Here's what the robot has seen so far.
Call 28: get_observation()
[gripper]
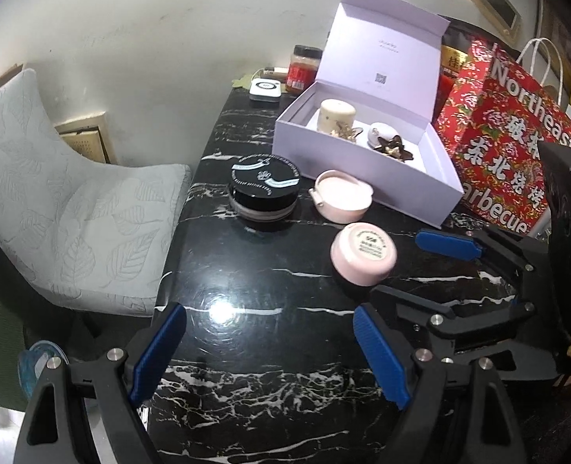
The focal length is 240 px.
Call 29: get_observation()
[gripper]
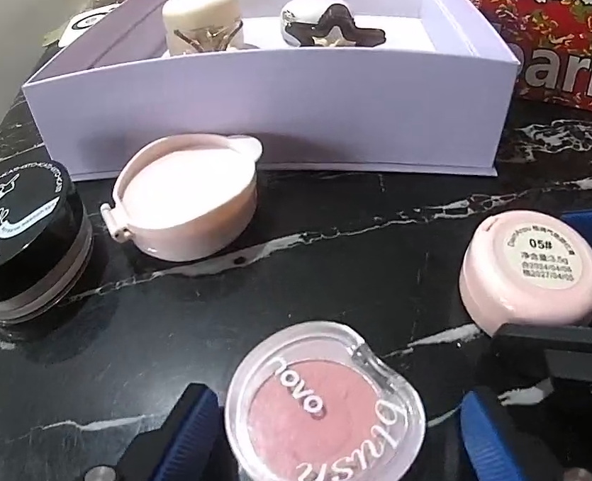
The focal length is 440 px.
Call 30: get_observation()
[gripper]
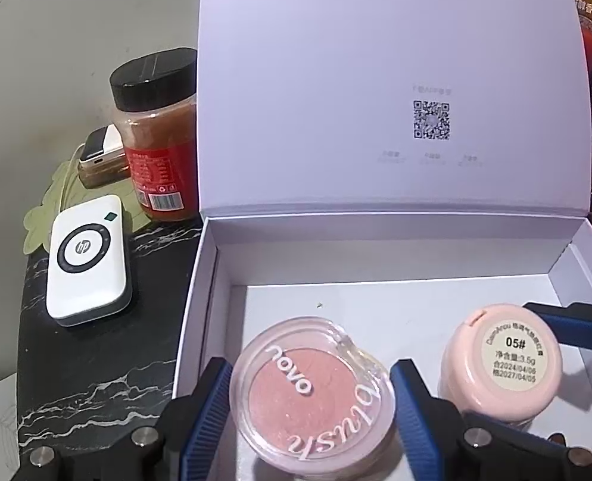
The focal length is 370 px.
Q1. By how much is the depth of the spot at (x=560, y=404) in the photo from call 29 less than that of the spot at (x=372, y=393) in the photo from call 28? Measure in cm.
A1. 2.3

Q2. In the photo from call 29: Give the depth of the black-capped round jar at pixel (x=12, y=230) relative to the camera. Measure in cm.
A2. 13.9

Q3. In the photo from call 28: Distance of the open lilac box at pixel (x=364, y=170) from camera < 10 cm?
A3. No

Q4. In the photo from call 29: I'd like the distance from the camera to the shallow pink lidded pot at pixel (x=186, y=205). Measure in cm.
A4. 15.7

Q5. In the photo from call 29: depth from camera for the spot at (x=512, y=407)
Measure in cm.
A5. 11.4

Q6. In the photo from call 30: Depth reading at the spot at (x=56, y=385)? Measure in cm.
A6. 17.1

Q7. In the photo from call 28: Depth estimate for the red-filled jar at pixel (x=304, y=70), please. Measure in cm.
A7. 40.3

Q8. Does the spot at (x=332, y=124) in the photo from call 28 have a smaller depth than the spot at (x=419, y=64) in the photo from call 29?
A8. No

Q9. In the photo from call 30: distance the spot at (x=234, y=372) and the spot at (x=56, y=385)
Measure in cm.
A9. 14.1

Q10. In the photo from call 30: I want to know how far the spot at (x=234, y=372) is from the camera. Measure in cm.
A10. 11.5

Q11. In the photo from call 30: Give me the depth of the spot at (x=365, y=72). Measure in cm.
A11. 15.8

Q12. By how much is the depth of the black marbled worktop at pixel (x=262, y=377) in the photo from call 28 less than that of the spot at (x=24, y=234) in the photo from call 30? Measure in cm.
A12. 21.4

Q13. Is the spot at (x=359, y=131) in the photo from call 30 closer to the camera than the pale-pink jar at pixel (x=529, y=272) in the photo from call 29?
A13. No

